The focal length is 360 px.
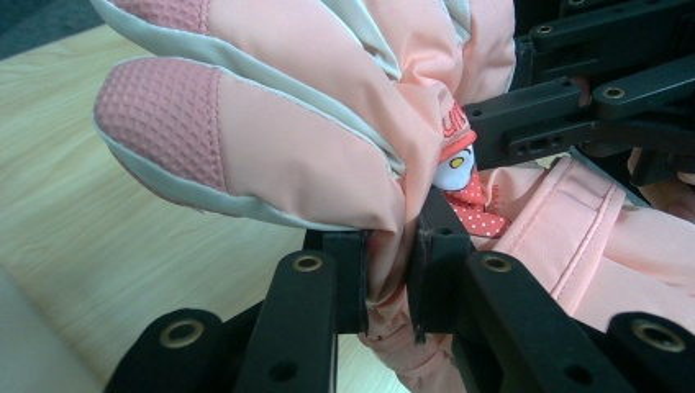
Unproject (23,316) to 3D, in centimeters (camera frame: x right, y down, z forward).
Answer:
(-22.3, 8.3, 24.4)

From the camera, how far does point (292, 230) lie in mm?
322

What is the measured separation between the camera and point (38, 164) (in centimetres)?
29.8

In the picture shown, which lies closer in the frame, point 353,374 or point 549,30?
point 549,30

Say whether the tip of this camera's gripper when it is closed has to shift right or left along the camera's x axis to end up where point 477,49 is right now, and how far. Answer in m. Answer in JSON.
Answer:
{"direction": "right", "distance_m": 0.026}

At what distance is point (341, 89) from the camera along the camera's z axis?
7.6 cm

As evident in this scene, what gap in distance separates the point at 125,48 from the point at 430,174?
41.8 cm

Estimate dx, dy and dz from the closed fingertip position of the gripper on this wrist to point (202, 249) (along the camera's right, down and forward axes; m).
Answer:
(-0.131, 0.037, 0.183)

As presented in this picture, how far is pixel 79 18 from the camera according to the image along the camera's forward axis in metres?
0.386

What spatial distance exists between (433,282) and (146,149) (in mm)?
65

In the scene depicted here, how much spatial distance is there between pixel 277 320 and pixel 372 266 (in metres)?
0.039

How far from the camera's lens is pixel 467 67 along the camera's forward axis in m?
0.100

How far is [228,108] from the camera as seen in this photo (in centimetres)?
6.9

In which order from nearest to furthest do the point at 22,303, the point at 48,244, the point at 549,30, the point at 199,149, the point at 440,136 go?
the point at 199,149
the point at 440,136
the point at 549,30
the point at 22,303
the point at 48,244

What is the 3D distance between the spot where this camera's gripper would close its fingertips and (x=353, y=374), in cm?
21.0

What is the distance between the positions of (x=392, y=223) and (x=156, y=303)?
252 millimetres

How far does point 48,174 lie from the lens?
296 mm

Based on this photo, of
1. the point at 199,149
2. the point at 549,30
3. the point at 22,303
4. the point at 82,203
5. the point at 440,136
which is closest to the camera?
the point at 199,149

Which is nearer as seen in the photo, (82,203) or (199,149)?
(199,149)

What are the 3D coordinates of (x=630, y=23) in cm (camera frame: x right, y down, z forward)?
(10.0, -6.1, 12.5)

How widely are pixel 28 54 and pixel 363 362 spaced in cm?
42.8

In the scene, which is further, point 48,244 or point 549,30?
point 48,244

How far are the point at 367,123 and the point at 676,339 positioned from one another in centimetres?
6.6

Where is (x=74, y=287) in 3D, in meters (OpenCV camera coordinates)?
(-0.202, 0.067, 0.261)

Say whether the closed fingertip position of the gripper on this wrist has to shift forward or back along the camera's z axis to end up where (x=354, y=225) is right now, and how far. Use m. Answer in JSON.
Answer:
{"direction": "back", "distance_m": 0.029}

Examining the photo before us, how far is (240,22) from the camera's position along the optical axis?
0.068 m

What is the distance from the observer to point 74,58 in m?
0.357
